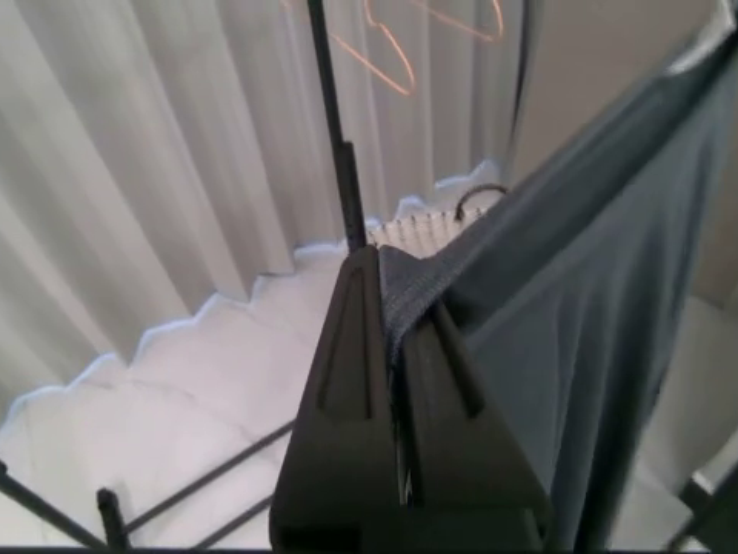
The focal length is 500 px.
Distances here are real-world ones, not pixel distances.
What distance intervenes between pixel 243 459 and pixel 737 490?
99.4 centimetres

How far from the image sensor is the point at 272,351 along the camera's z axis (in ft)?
4.888

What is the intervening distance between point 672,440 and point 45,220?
5.199ft

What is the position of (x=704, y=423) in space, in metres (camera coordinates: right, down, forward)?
(0.776, 0.340, 1.197)

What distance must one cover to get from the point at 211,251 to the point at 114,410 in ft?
1.767

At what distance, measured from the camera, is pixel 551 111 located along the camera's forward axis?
1620mm

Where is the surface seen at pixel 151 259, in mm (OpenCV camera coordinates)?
(-629, -51, 1409)

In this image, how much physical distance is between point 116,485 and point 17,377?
19.21 inches

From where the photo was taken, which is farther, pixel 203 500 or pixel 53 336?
pixel 53 336

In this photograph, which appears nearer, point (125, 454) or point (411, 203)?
point (125, 454)

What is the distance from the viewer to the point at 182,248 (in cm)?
147.8

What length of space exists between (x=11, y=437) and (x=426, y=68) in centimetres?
165.8

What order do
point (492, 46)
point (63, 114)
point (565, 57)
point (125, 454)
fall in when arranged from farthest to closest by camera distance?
point (492, 46) → point (565, 57) → point (125, 454) → point (63, 114)

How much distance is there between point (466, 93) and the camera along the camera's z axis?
179.1cm

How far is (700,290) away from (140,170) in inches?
61.85

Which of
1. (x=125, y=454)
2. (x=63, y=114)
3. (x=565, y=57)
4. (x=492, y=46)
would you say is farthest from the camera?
(x=492, y=46)

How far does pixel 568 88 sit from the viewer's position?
154.0 centimetres

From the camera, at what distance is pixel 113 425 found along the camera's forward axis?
1347 millimetres

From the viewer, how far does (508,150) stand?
1868 mm

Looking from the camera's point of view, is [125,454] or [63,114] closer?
[63,114]

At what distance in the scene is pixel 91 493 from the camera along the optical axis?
120.6 centimetres

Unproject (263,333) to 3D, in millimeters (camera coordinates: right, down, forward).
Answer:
(-329, 176, 1545)

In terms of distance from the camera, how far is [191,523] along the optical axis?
1.126 metres
